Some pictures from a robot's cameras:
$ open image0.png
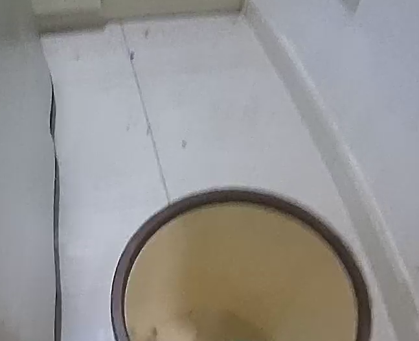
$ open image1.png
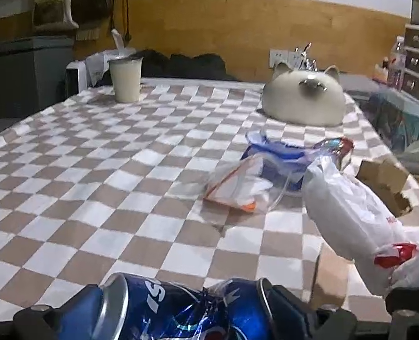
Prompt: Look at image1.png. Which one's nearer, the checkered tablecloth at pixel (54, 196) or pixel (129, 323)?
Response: pixel (129, 323)

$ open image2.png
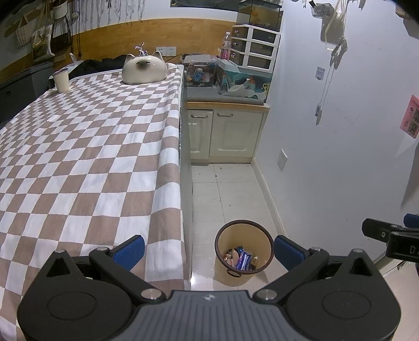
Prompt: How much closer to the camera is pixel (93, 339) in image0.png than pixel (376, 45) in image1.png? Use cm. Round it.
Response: 84 centimeters

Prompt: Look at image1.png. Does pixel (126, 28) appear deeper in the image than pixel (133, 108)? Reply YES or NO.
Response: YES

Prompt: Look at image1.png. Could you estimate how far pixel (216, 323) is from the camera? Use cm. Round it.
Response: 12 centimeters

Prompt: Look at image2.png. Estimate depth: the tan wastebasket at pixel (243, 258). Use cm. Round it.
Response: 83 centimeters

